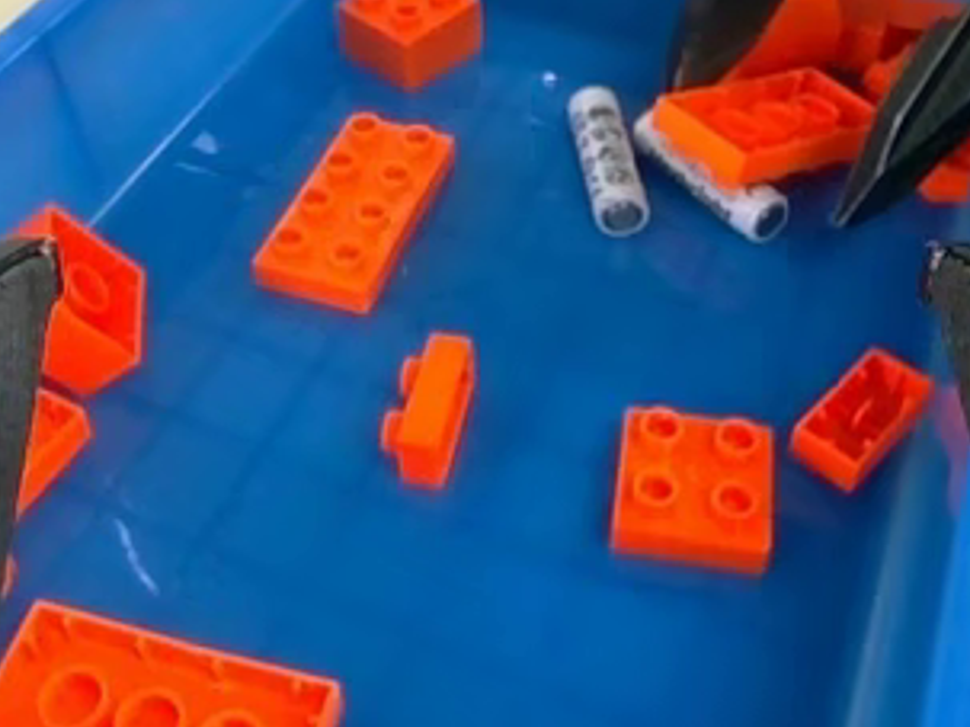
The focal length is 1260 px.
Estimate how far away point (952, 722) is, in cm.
15.2
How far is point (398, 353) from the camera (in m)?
0.286
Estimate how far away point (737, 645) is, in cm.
22.6
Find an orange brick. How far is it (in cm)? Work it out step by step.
Position in the image: (693, 501)
Edge pixels: (618, 477), (773, 501)
Apparent size = sqrt((773 - 618)^2 + (501 - 477)^2) = 157 px
Physical size: about 2.9 cm
Depth = focal length * physical size / apparent size = 1260 * 2.9 / 157 = 23.3 cm
